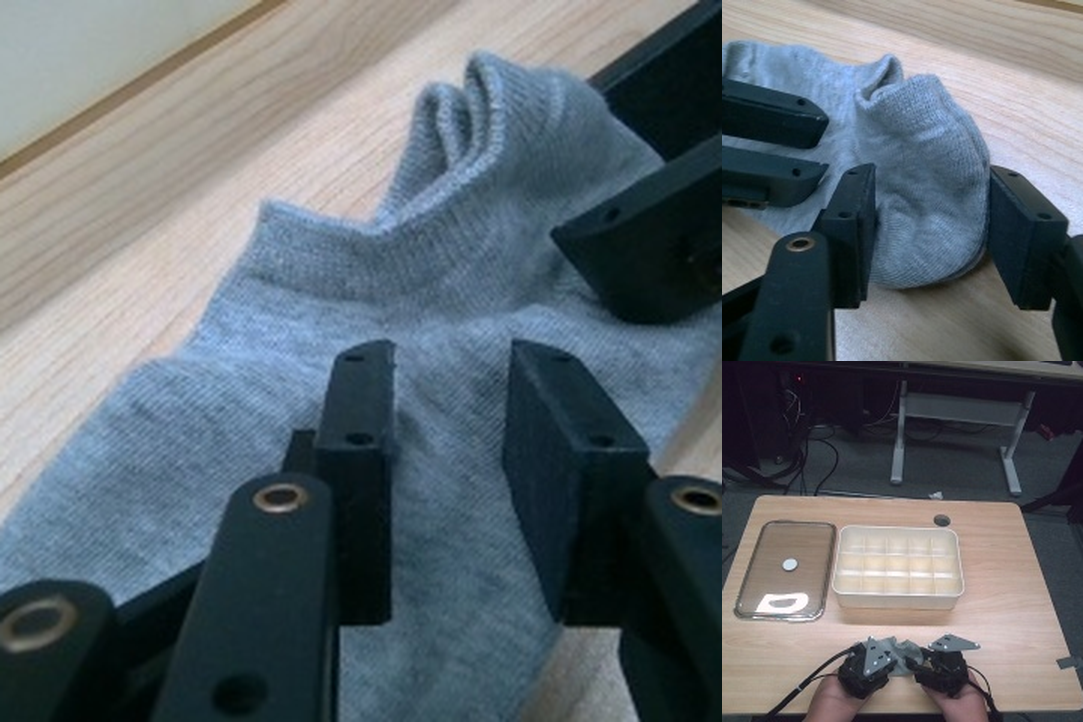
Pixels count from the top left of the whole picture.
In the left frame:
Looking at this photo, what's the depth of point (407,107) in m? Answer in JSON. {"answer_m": 0.162}
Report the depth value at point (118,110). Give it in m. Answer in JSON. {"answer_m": 0.169}
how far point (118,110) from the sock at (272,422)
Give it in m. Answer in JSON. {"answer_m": 0.115}
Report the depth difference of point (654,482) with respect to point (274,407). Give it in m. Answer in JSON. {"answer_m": -0.030}
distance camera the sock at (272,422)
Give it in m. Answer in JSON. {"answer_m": 0.096}
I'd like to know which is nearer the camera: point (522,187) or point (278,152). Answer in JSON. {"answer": "point (522,187)"}
